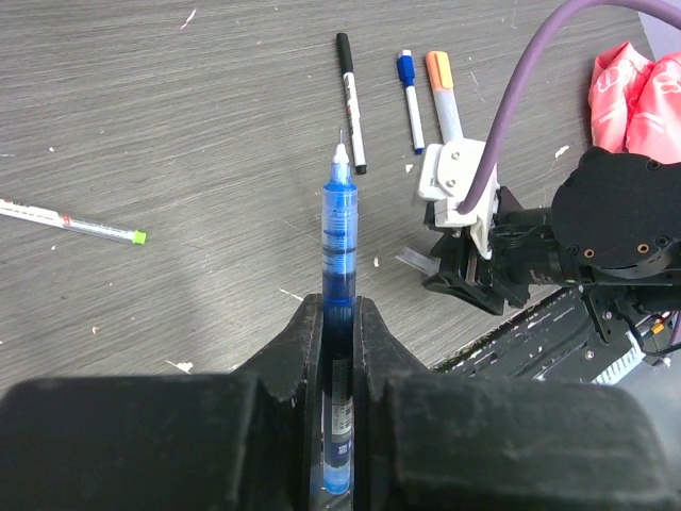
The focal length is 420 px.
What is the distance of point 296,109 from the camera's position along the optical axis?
1.264 ft

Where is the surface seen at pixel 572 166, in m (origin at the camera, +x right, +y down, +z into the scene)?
(0.297, -0.116, 0.529)

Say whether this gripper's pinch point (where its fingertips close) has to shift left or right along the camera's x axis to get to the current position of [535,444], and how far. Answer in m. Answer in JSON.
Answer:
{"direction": "right", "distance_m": 0.017}

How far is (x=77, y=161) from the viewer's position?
308mm

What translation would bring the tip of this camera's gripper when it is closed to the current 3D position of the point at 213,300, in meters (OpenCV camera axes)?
(-0.100, 0.018, 0.185)

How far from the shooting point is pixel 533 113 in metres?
0.51

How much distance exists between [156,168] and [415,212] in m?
0.24

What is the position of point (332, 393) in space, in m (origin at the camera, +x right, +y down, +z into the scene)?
(-0.002, 0.040, 0.121)

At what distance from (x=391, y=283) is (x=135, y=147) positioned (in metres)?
0.25

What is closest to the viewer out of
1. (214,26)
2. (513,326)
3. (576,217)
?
(576,217)

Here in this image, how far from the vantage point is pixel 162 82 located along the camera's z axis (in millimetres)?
340

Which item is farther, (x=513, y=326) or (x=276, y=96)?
(x=513, y=326)

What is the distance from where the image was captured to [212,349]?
32.9 centimetres

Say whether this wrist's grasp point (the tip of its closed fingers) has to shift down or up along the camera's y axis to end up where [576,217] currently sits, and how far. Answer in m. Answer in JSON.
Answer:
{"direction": "up", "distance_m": 0.038}

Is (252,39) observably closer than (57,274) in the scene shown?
No

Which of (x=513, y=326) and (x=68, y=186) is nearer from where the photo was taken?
(x=68, y=186)

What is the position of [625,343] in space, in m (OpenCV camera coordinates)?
(0.357, 0.108, 0.518)

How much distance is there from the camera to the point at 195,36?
1.169ft

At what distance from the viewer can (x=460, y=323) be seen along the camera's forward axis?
0.43 metres

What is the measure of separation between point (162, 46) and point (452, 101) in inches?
11.30

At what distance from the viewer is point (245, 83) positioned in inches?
14.53

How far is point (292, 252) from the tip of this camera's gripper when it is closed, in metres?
0.22

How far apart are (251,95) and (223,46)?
49 mm

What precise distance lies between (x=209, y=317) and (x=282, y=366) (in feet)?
0.87

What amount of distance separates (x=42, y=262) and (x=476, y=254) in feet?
1.00

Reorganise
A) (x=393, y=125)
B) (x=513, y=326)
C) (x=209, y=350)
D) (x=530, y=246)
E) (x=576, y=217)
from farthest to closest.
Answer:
1. (x=513, y=326)
2. (x=393, y=125)
3. (x=209, y=350)
4. (x=530, y=246)
5. (x=576, y=217)

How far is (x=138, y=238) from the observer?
0.31 metres
